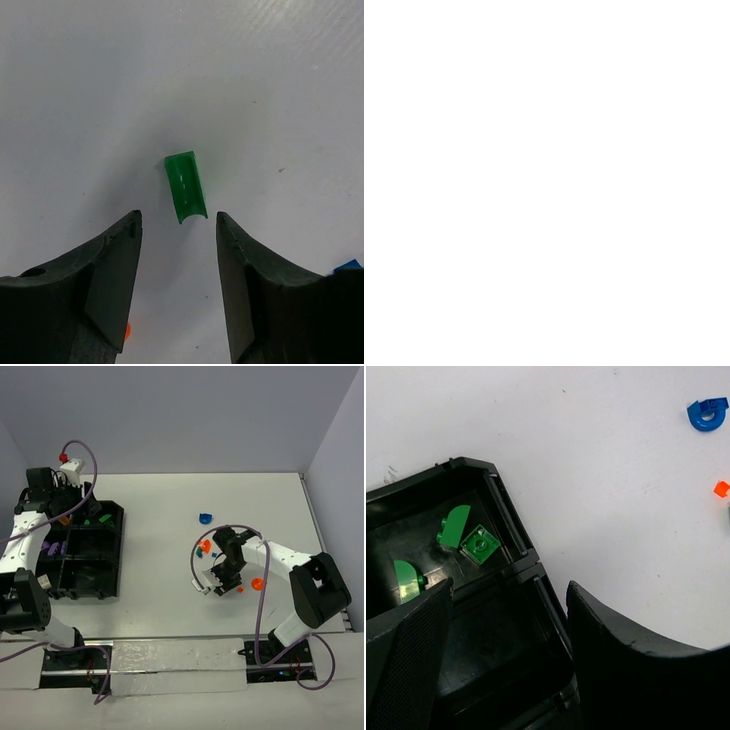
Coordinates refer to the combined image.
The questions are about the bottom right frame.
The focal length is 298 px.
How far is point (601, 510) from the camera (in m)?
0.376
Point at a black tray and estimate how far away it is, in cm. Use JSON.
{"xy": [506, 517], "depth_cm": 31.3}
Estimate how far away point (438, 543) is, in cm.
33.3
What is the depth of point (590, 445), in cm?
38.3
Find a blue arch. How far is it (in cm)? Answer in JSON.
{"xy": [707, 413], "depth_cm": 40.8}
